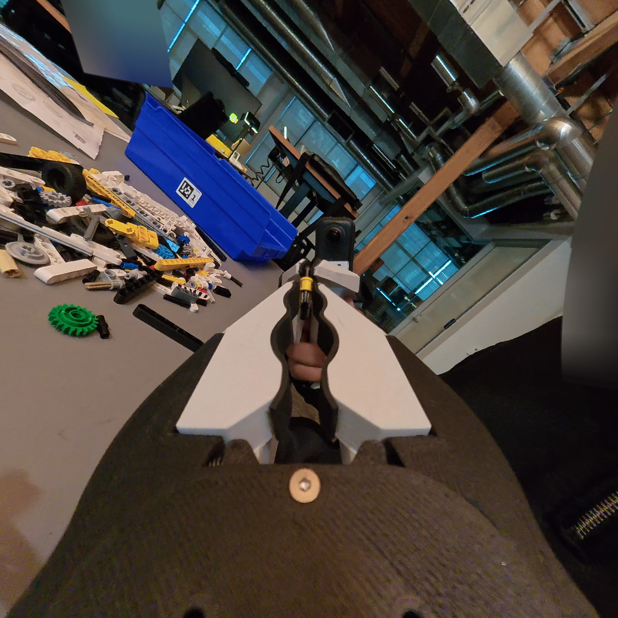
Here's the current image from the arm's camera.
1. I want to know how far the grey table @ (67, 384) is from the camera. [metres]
0.125 m
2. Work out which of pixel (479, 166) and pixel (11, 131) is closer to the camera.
pixel (11, 131)
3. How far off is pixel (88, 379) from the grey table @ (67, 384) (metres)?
0.009 m
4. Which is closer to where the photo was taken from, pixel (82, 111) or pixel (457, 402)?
pixel (457, 402)
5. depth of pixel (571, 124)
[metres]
1.841 m
